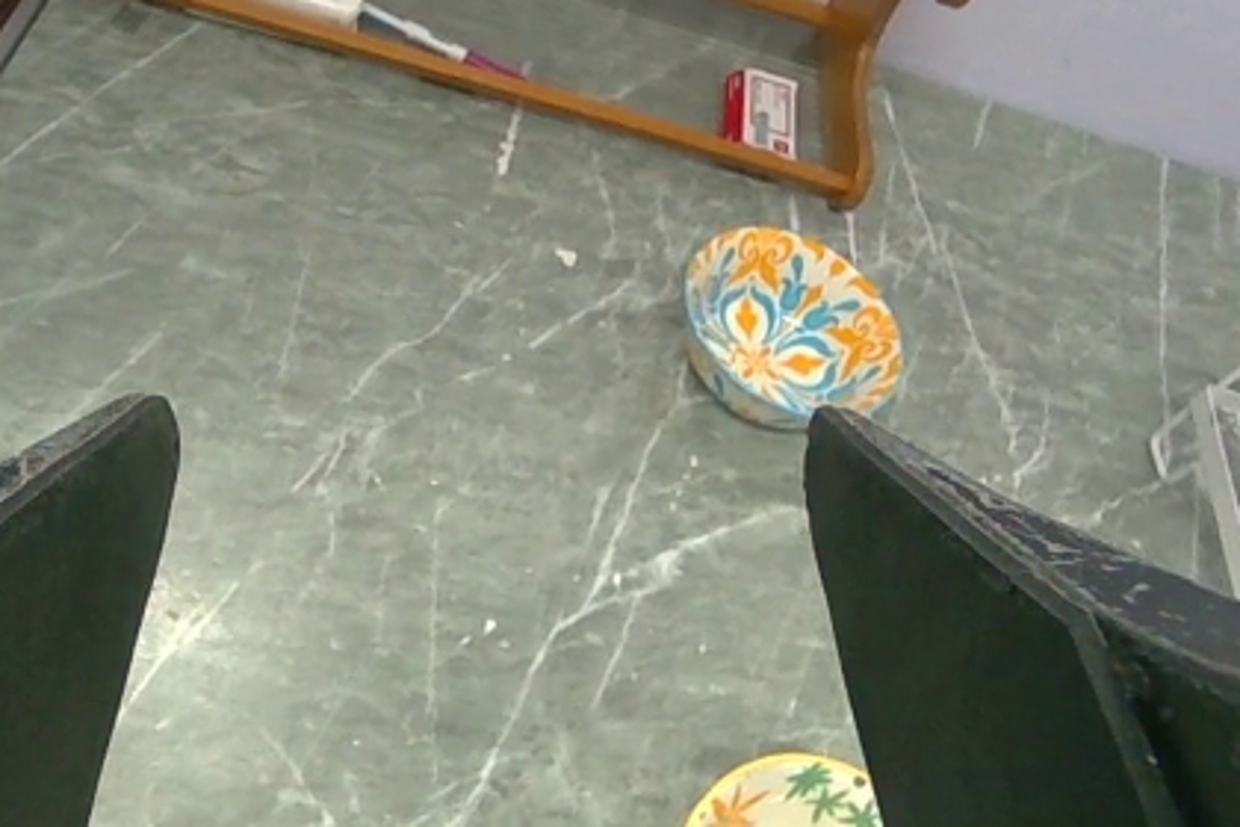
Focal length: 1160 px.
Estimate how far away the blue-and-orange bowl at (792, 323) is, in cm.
63.2
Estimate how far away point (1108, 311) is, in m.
0.747
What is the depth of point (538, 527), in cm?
54.1
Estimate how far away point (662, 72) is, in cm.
76.8
